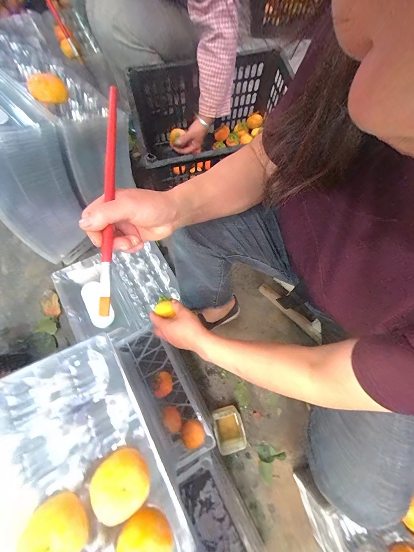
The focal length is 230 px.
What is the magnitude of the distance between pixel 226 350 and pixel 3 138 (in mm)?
468

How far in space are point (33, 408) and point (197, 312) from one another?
41.1 centimetres

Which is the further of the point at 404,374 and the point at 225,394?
the point at 225,394

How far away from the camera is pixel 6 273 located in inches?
30.25

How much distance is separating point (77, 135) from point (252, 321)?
0.665 meters

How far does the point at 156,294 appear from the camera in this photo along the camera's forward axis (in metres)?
0.648

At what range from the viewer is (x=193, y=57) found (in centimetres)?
76.2

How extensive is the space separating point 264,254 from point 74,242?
0.481 m

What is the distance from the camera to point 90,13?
63.9cm

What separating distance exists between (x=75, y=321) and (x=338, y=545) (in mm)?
730

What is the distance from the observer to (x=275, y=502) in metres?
0.639

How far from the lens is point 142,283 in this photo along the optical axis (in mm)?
667

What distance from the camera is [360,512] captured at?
1.070ft

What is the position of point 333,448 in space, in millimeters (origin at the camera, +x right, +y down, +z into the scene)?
(200, 273, 371)

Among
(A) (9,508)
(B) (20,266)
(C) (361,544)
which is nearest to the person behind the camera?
(A) (9,508)

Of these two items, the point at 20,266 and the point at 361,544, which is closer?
the point at 361,544

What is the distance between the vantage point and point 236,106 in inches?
34.80

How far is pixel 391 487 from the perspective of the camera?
33.0cm

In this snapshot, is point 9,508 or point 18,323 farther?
point 18,323

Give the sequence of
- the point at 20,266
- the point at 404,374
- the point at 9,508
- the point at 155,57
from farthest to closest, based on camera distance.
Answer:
the point at 20,266 → the point at 155,57 → the point at 9,508 → the point at 404,374

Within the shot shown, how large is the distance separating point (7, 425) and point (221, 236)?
38.9 centimetres

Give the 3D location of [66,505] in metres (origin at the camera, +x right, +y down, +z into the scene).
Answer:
(-0.135, 0.220, 0.226)

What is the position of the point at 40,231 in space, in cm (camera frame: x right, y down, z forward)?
(-36.4, -9.6, 50.3)
